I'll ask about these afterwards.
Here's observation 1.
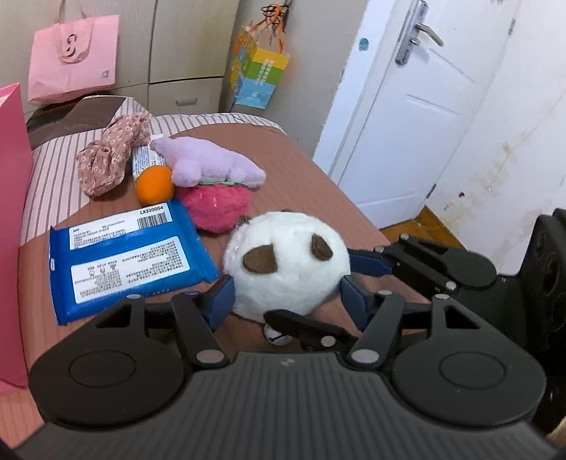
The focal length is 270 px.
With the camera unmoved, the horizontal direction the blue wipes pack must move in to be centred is right.
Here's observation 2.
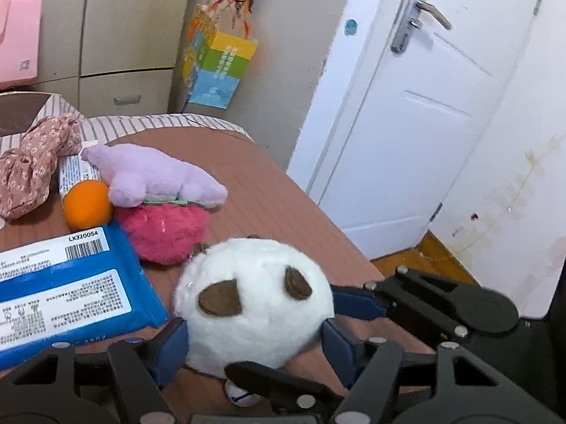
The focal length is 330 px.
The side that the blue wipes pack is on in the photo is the left.
